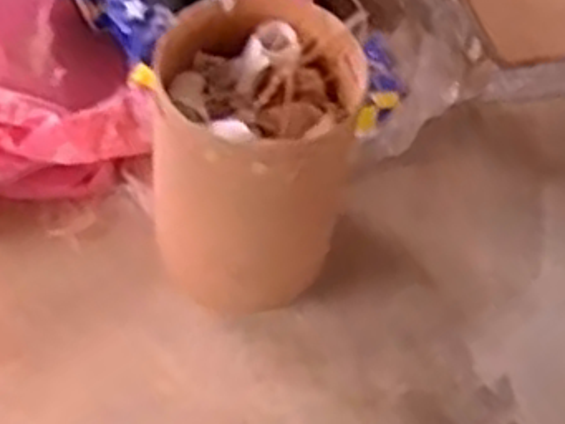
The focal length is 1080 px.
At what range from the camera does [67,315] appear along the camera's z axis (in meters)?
1.69

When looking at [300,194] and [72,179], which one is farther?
[72,179]

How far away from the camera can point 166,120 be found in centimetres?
146.2

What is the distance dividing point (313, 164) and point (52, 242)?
0.54 meters

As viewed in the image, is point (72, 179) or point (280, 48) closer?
point (280, 48)

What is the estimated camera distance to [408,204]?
186.5 centimetres

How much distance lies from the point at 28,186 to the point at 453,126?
77.5 centimetres

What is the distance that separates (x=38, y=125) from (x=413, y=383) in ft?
2.34

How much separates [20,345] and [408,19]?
3.191 feet

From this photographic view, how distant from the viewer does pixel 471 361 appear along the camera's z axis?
5.630 feet

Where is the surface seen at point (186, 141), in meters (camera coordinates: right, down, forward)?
(-0.130, -0.096, 1.455)

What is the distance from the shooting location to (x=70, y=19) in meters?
1.89

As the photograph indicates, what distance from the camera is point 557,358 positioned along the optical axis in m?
1.74

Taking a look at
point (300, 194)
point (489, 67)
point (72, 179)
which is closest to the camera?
point (300, 194)

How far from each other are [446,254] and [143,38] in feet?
2.07

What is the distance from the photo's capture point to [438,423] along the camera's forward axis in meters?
1.65

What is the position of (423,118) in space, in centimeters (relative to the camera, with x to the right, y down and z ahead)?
(26.0, -17.4, 199.4)

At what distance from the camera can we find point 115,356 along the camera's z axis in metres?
1.65

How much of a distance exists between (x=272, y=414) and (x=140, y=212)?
0.41 metres

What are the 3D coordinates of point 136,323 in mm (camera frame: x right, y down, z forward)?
(-226, 172, 1677)

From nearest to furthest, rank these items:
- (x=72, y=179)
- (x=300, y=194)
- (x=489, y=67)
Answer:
(x=300, y=194)
(x=72, y=179)
(x=489, y=67)

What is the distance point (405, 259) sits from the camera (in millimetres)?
1809
